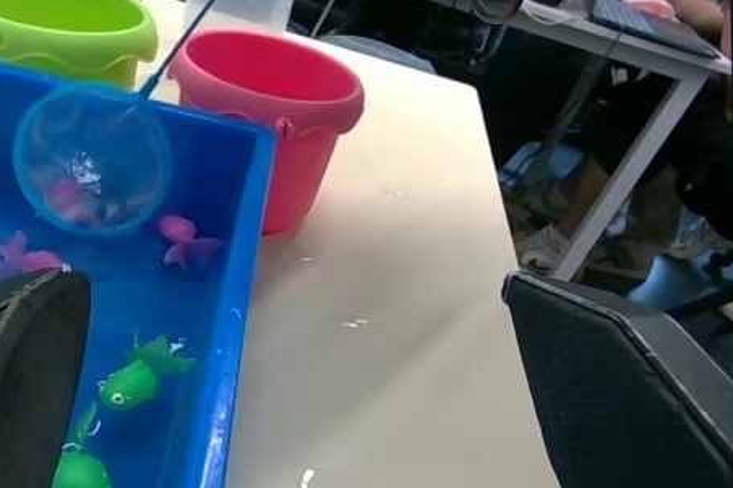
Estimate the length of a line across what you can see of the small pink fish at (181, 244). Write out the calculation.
Physical span ≈ 3.0 cm
Edges: (159, 231), (207, 261)
Span in pixels = √((207 - 159)² + (261 - 231)²) = 57 px
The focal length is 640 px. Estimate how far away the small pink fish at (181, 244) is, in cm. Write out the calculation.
Distance from the camera = focal length × physical span / span in pixels = 640 × 3.0 / 57 = 33.7 cm
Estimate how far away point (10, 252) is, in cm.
30.7
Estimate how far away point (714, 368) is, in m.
0.06
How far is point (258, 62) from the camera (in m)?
0.41
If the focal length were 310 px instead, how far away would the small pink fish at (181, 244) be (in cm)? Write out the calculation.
Distance from the camera = focal length × physical span / span in pixels = 310 × 3.0 / 57 = 16.3 cm
